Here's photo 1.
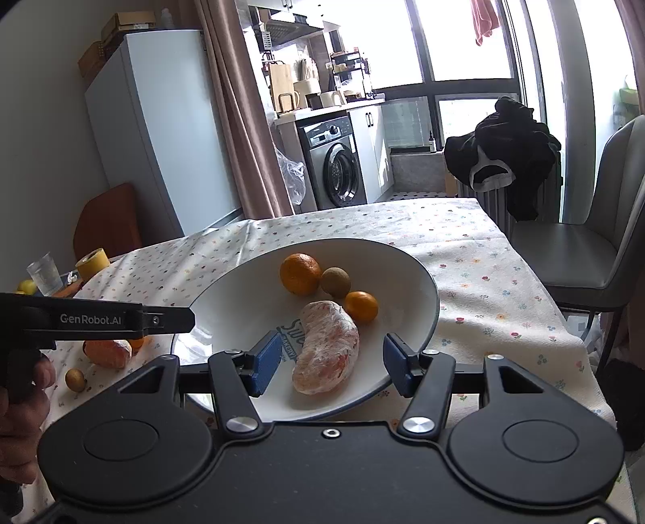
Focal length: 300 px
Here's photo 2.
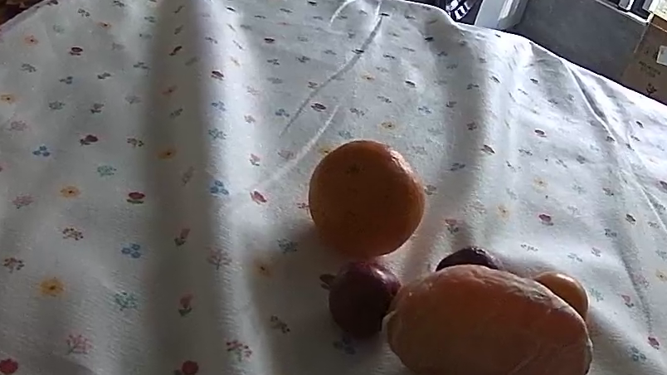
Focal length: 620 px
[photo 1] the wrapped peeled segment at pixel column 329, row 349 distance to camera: 19.1 centimeters
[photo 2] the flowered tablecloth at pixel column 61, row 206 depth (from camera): 20.4 centimeters
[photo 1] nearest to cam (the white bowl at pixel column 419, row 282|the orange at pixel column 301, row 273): the white bowl
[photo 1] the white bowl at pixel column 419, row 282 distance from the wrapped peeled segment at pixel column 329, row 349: 8.4 centimeters
